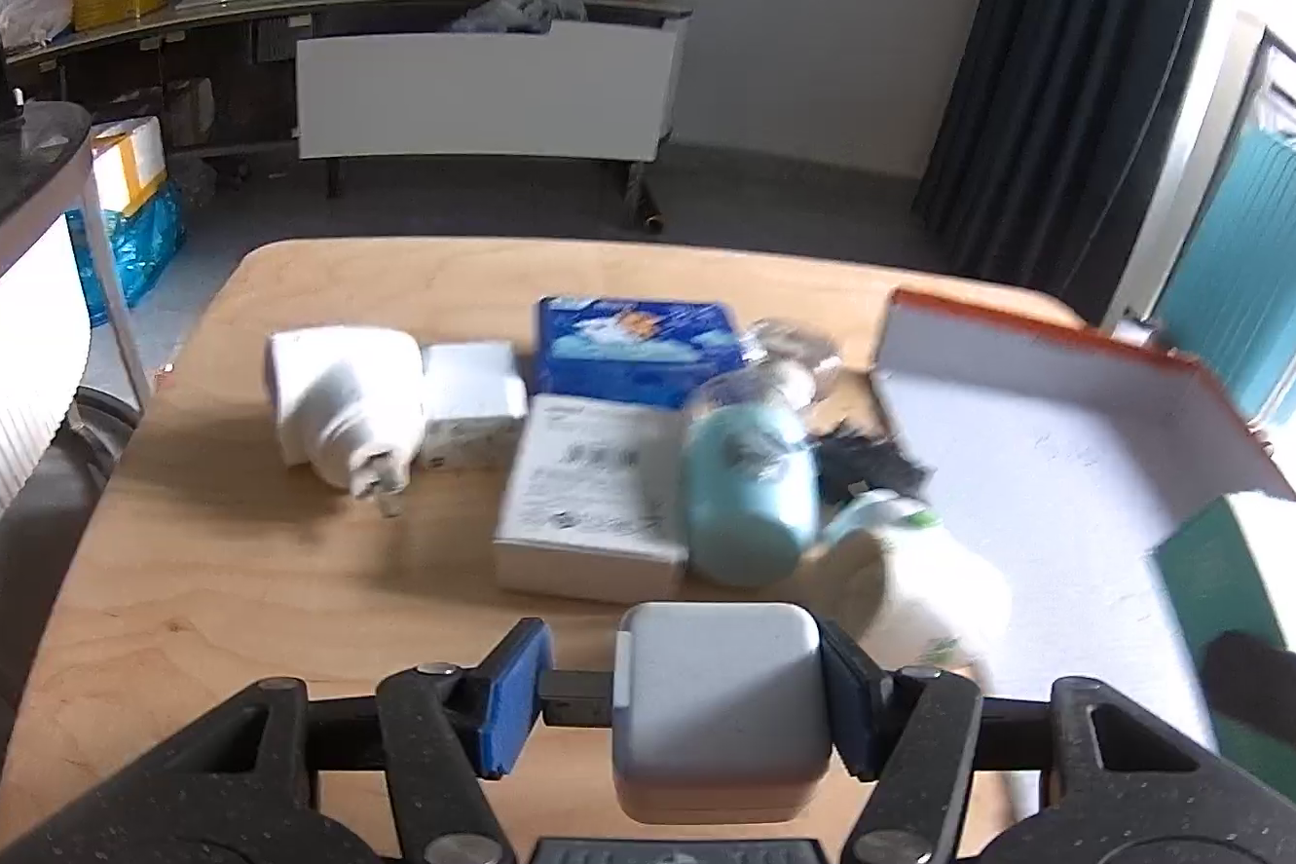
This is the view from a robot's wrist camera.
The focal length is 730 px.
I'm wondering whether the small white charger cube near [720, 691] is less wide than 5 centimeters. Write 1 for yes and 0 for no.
1

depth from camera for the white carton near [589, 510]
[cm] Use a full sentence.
The white carton near [589, 510] is at a depth of 23.3 centimeters.

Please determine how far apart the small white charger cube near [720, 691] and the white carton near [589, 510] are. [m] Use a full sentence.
The real-world distance between the small white charger cube near [720, 691] and the white carton near [589, 510] is approximately 0.119 meters.

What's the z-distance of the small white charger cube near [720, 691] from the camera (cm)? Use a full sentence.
In camera coordinates, the small white charger cube near [720, 691] has a depth of 12.3 centimeters.

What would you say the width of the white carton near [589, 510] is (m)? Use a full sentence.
For the white carton near [589, 510], the width is 0.057 meters.

